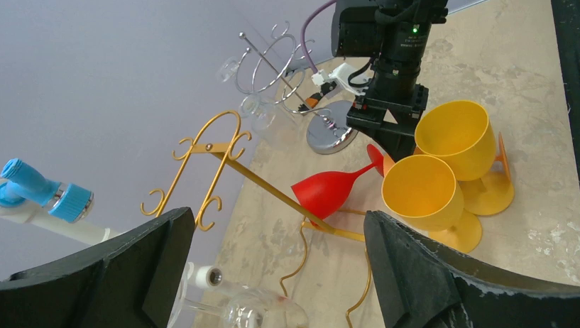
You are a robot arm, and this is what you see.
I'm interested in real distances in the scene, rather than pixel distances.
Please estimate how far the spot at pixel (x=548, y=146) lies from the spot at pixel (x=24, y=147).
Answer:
33.2 in
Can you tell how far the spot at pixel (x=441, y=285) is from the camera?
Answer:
2.9 in
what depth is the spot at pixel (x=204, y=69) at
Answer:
32.1 in
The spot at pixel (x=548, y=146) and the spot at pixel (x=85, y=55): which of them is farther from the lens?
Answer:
the spot at pixel (x=85, y=55)
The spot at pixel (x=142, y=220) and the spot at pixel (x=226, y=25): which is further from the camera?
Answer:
the spot at pixel (x=226, y=25)
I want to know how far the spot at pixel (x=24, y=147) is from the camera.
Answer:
20.9 in
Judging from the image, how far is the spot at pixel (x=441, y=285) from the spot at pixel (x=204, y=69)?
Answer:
32.9 in
